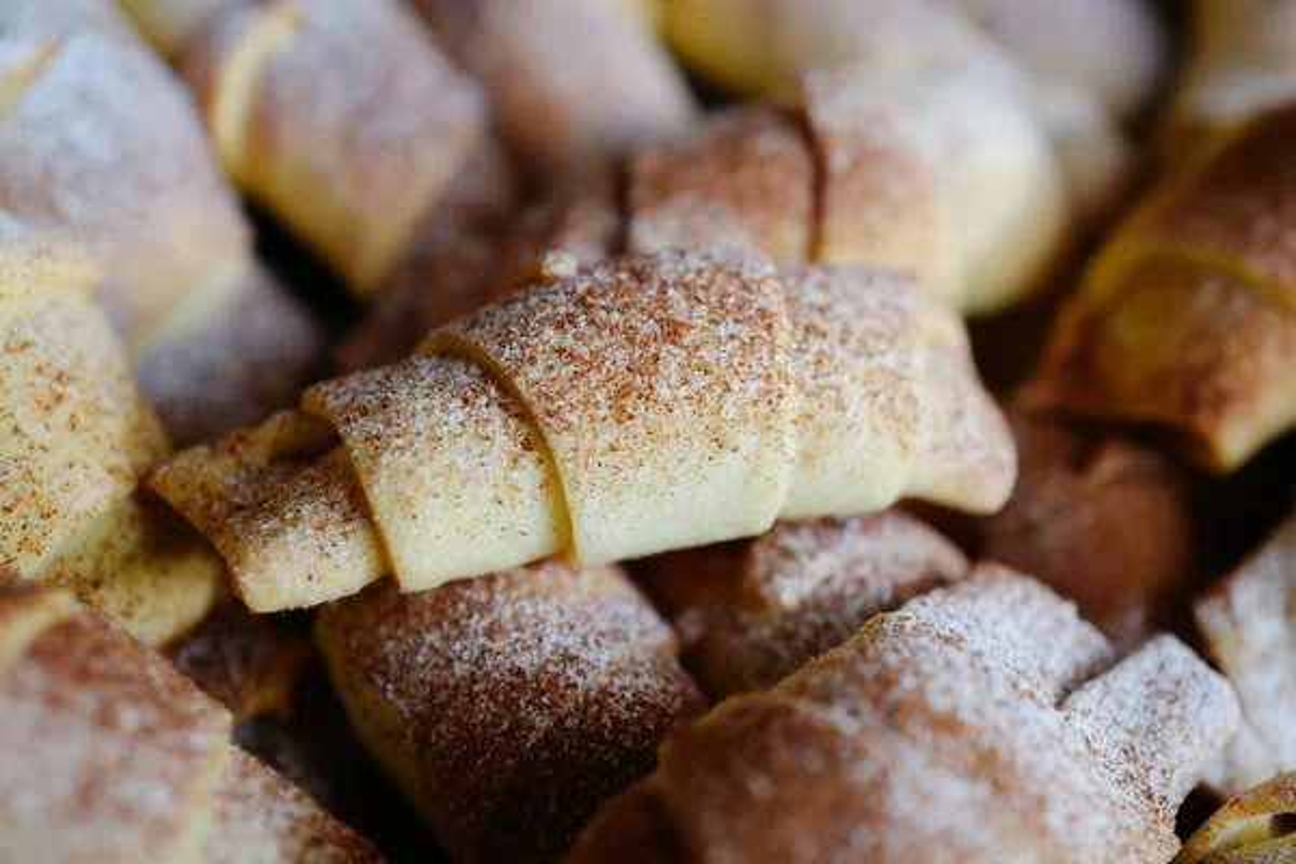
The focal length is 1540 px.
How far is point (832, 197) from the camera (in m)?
0.19
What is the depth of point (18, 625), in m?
0.13
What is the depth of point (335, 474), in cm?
14.9
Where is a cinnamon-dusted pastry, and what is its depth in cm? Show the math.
Position in the image: (605, 426)
Endpoints: (178, 504), (968, 361)
Size in pixels = √((968 - 178)² + (504 - 361)²) = 803 px
Physical size ≈ 7.8 cm
Distance from the camera = focal length · physical size / size in pixels = 1540 · 7.8 / 803 = 15.0 cm
